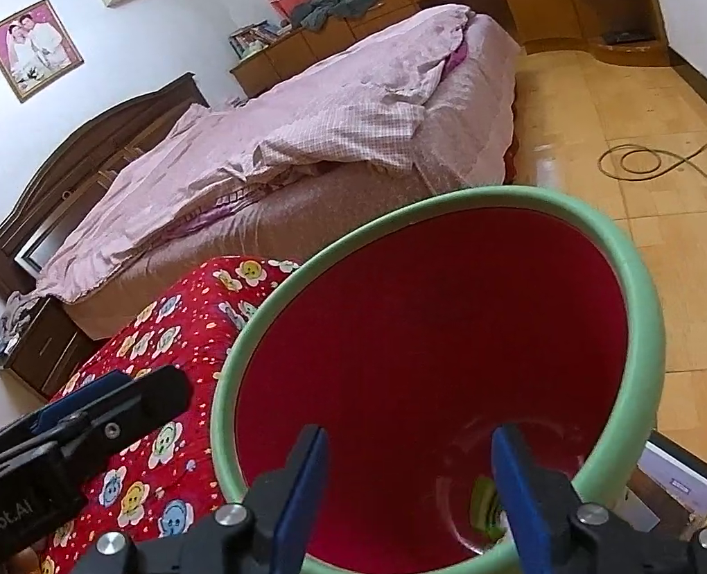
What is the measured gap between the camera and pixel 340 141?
74.5cm

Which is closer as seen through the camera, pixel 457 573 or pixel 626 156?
pixel 457 573

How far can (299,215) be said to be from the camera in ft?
2.820

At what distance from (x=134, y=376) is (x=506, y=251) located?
0.361 m

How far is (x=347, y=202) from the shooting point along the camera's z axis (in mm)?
801

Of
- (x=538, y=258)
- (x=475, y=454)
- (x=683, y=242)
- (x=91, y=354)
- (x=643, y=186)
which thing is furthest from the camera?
(x=91, y=354)

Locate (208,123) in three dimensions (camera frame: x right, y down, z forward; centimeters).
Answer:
(-94.9, -105.0, 248.3)

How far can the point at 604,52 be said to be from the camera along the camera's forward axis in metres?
1.772

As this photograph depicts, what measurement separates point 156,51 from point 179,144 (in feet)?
3.685

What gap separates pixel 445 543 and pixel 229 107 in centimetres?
332.3

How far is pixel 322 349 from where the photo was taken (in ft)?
1.003

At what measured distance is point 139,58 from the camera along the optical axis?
2.553m

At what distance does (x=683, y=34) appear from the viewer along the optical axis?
1.167 m

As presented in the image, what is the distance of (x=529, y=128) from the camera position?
158.2 cm

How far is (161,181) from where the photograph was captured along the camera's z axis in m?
1.871

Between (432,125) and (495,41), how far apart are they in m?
1.210

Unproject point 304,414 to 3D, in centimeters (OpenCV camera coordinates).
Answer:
(-3.6, 8.9, 29.2)

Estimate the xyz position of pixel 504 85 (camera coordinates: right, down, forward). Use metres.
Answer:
(0.568, -0.815, 1.480)

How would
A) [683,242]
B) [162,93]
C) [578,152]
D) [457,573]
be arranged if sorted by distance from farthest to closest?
[162,93], [578,152], [683,242], [457,573]

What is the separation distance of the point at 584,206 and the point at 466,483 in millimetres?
280

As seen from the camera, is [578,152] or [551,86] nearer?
[578,152]

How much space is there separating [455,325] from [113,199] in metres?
2.280

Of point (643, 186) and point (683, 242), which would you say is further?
point (643, 186)
